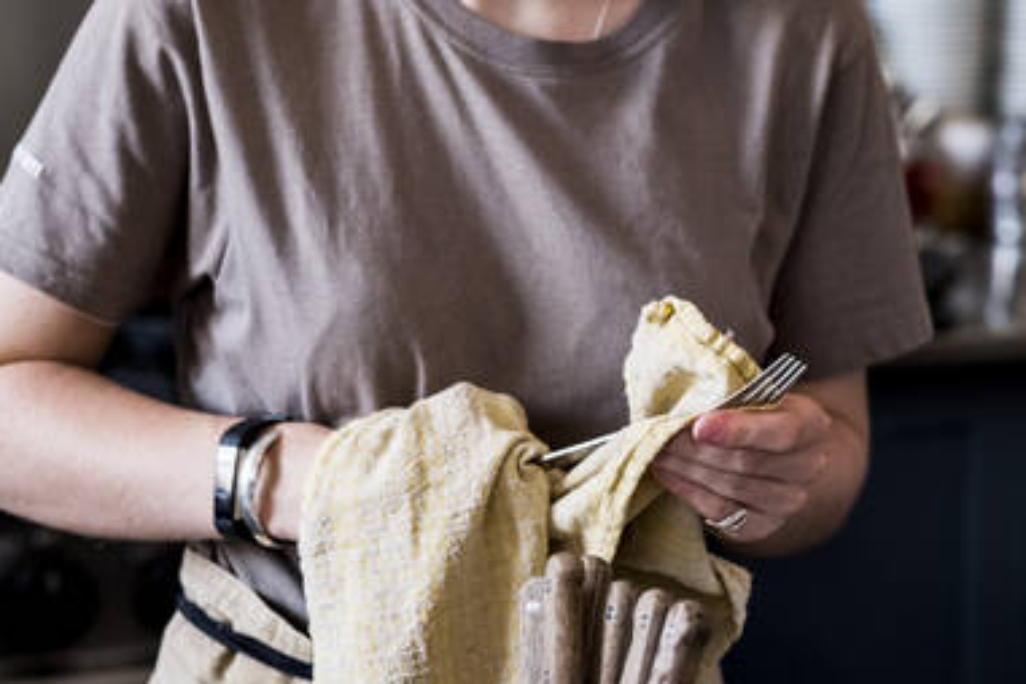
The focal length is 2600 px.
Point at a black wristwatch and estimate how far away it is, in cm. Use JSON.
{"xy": [230, 475], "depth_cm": 141.7}
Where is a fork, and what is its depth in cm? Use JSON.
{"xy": [736, 399], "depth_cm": 135.6}
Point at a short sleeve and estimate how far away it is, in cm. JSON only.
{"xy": [852, 232], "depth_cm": 163.8}
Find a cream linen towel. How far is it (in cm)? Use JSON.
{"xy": [486, 537], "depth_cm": 133.9}
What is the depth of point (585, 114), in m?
1.535
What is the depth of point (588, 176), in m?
1.530
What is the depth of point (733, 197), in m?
1.581
